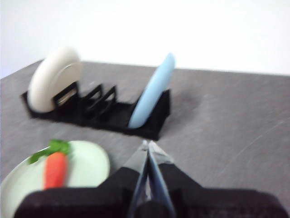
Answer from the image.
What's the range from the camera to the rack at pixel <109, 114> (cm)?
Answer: Approximately 58.0 cm.
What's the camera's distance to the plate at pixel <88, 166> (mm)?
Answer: About 432 mm.
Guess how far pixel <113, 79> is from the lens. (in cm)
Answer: 78.8 cm from the camera.
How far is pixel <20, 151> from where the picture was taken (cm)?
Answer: Pixel <20, 151> sits about 48.8 cm away.
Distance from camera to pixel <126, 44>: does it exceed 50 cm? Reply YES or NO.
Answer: YES
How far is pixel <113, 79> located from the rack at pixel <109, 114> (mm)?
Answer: They're about 246 mm apart.
